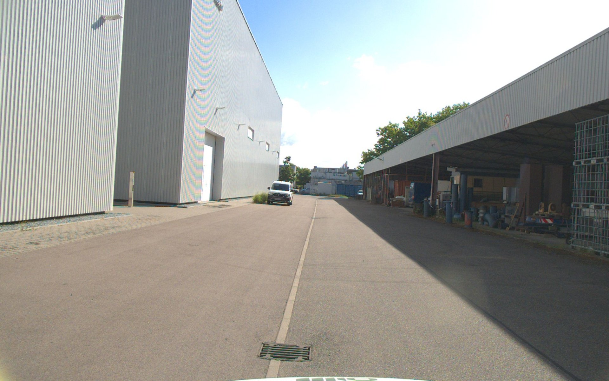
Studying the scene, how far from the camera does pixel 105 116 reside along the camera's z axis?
54.3ft

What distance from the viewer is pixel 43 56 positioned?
12745 mm

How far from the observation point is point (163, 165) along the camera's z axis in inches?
1028

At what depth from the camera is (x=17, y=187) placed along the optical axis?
11963 millimetres

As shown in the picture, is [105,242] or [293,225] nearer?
[105,242]

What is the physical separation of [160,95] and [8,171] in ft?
49.8

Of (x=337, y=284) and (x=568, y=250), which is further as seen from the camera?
(x=568, y=250)

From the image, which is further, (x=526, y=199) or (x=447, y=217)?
(x=447, y=217)

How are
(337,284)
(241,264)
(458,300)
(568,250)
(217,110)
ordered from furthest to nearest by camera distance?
(217,110), (568,250), (241,264), (337,284), (458,300)

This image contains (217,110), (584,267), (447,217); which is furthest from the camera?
(217,110)

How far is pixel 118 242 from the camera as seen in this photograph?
11.4 metres

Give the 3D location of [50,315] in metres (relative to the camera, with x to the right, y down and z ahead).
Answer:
(-2.76, 1.30, 5.47)

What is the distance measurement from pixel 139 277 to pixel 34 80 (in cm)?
714

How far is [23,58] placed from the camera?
1190cm

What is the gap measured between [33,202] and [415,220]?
62.1 feet

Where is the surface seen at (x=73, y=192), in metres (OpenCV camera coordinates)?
(-6.76, 0.13, 14.66)

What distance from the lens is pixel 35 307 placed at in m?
5.68

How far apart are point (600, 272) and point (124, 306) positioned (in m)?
9.25

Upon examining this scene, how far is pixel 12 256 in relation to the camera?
853cm

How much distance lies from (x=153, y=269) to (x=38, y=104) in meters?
6.65

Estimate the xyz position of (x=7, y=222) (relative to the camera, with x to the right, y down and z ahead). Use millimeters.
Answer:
(-6857, 761, 11643)

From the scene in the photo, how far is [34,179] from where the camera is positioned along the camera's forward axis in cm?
1262

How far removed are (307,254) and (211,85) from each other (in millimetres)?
21530
